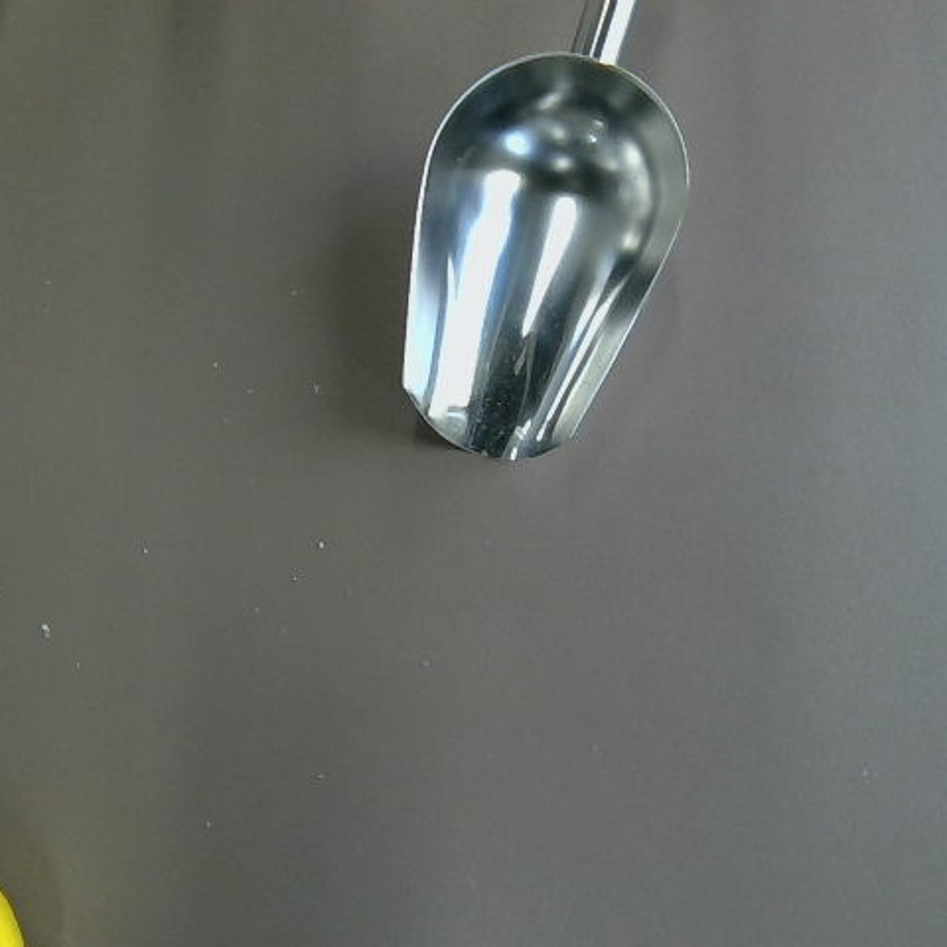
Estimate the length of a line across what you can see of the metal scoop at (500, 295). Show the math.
Actual size ≈ 14.8 cm
Edges: (434, 429), (616, 65)
Size in the image = √((616 - 434)² + (429 - 65)²) = 407 px
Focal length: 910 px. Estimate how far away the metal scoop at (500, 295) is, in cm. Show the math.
Depth = focal length × actual size / size in the image = 910 × 14.8 / 407 = 33.1 cm
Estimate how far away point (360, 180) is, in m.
0.38
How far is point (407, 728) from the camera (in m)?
0.34
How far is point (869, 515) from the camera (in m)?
0.35
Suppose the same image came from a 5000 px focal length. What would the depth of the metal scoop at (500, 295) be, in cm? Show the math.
Depth = focal length × actual size / size in the image = 5000 × 14.8 / 407 = 181.8 cm
